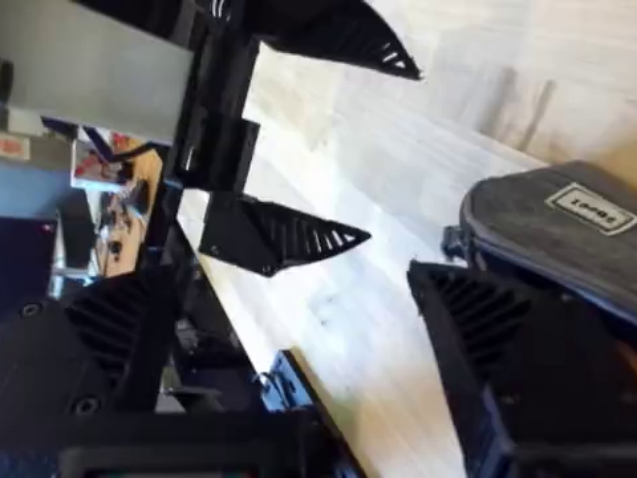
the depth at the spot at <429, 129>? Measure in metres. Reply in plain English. That's 0.392 m.
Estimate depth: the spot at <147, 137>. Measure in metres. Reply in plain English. Looks like 0.269 m.
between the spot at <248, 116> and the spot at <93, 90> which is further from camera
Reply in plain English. The spot at <248, 116>, by depth.
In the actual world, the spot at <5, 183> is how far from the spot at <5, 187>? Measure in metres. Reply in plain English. About 0.020 m, straight-line.
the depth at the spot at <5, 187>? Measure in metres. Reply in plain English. Estimated at 2.312 m.
